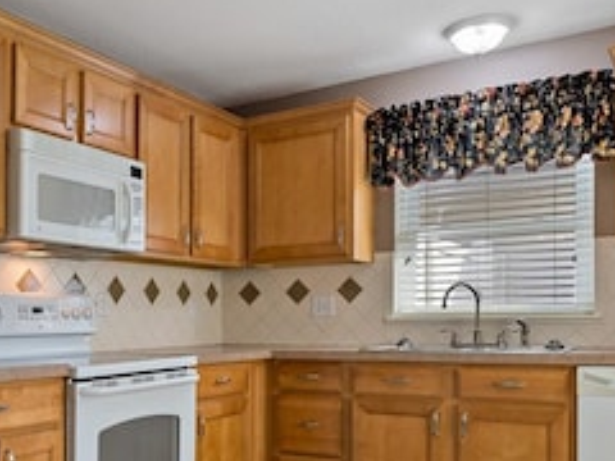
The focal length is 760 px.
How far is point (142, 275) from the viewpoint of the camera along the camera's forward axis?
157 inches

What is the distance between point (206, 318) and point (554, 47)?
225 cm

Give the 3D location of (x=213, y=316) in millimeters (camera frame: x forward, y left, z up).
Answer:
(4628, 585, -530)

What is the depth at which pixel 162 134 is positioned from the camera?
147 inches

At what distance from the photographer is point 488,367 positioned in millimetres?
3435

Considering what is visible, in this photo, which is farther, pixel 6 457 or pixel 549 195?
pixel 549 195

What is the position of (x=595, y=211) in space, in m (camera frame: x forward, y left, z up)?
(3.93, -1.27, 0.06)

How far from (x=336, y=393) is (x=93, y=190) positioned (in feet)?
5.00

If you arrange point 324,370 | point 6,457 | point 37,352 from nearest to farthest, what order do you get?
point 6,457
point 37,352
point 324,370

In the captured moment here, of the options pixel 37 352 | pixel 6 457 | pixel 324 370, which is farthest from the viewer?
pixel 324 370

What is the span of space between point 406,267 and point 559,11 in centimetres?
135

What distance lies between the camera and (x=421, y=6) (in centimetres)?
346

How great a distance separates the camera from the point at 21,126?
9.24 ft

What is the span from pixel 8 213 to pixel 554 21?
2536 mm

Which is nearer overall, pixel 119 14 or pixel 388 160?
pixel 119 14

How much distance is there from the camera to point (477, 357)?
11.3ft

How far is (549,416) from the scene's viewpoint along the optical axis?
131 inches

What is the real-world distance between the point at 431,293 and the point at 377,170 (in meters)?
0.70

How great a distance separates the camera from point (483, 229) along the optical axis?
4.11 m

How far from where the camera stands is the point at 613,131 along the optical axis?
12.4 feet

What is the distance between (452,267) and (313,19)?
1.46 meters

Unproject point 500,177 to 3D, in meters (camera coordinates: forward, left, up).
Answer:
(4.11, -0.90, 0.23)

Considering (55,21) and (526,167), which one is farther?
(526,167)
